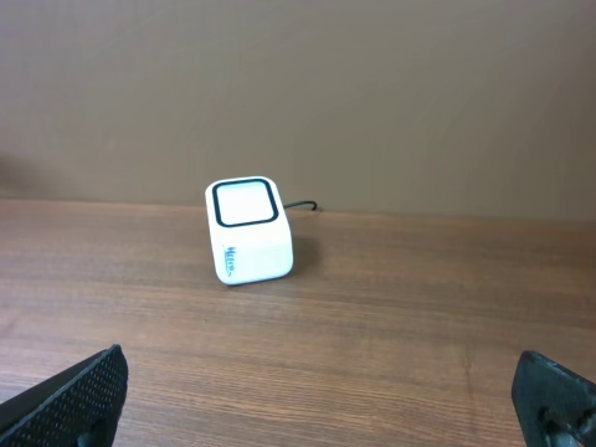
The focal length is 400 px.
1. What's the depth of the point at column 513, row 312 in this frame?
The point at column 513, row 312 has a depth from the camera of 39.6 centimeters.
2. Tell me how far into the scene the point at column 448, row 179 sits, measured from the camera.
Seen from the camera, the point at column 448, row 179 lies at a depth of 58.4 centimeters.
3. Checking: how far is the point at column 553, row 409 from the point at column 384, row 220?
The estimated distance from the point at column 384, row 220 to the point at column 553, row 409 is 53.4 centimeters.
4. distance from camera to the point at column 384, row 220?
Relative to the camera, the point at column 384, row 220 sits at a depth of 60.2 centimeters.
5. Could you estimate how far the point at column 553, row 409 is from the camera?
Relative to the camera, the point at column 553, row 409 sits at a depth of 7.6 centimeters.
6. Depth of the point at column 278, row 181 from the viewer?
The point at column 278, row 181 appears at a camera distance of 64.2 centimeters.
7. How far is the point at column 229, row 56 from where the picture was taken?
The photo places the point at column 229, row 56 at a depth of 57.2 centimeters.
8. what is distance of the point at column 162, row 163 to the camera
The distance between the camera and the point at column 162, row 163 comes out to 67.1 centimeters.
